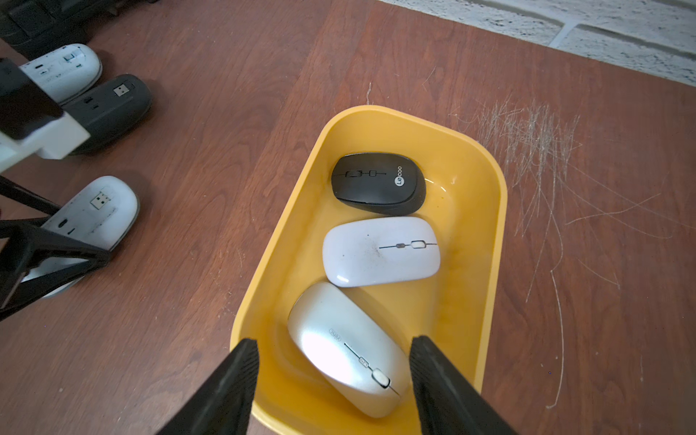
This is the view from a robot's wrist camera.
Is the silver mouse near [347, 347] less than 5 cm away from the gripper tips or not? no
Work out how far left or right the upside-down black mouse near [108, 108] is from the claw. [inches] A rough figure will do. Just about 10 in left.
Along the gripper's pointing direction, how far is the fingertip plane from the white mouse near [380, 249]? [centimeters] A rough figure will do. Estimated 12 cm.
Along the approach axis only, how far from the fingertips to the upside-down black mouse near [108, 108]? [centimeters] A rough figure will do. Roughly 22 cm.
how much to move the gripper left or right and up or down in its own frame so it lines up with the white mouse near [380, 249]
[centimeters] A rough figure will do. You'd move 4 cm right and 4 cm down.
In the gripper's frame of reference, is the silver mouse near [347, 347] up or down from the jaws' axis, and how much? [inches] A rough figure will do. Go 4 in down.
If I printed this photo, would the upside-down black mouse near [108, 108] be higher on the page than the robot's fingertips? Yes.
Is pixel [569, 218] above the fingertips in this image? Yes.
